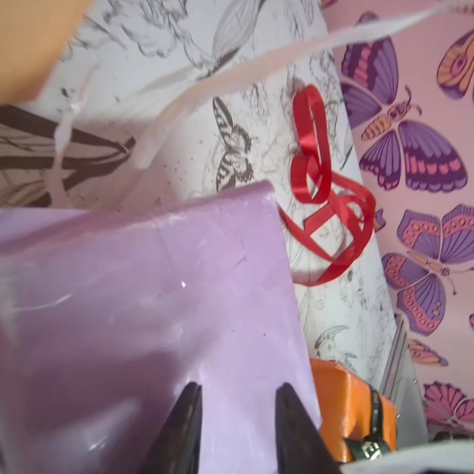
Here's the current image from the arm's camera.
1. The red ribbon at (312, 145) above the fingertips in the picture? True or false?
True.
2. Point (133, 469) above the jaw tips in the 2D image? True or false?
False.
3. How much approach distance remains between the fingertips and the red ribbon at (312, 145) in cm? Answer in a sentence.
Depth-wise, along the approach, the red ribbon lies in front of the fingers by 30.4 centimeters.
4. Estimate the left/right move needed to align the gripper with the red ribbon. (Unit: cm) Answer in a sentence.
Centering the tool tip on the red ribbon calls for a sideways translation of 8.9 centimeters to the right.
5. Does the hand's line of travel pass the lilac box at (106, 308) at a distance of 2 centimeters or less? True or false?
false
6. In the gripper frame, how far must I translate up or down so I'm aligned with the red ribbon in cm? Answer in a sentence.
In the eye-in-hand camera, the up/down gap between the gripper's aim and the red ribbon is 2.3 centimeters up.
